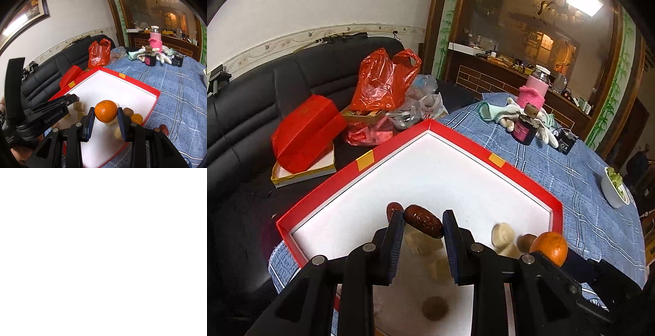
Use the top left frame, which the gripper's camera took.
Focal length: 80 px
Q1. Which of these two is further from the camera: the orange at x=105, y=111, the dark jar at x=150, y=58?
A1. dark jar

Q2. Which of these two is further from the camera: the brown round fruit at x=128, y=112, the pink bottle at x=155, y=40?
A2. pink bottle

Q3. Quick check: width of the orange at x=105, y=111, in meters? A rough figure will do.
A3. 0.03

Q4. distance the pink bottle at x=155, y=40 and the dark jar at x=150, y=58
(in meters) A rough figure will do.
A4. 0.15

